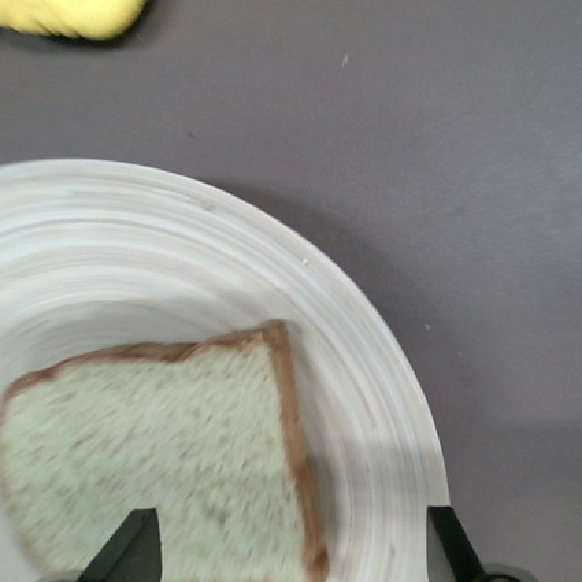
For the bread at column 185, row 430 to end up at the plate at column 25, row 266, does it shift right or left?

left

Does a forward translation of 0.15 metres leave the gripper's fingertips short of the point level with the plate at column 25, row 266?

no

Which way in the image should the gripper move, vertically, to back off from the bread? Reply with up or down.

down

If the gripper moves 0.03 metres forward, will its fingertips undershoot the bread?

yes

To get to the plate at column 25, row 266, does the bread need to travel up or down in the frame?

up

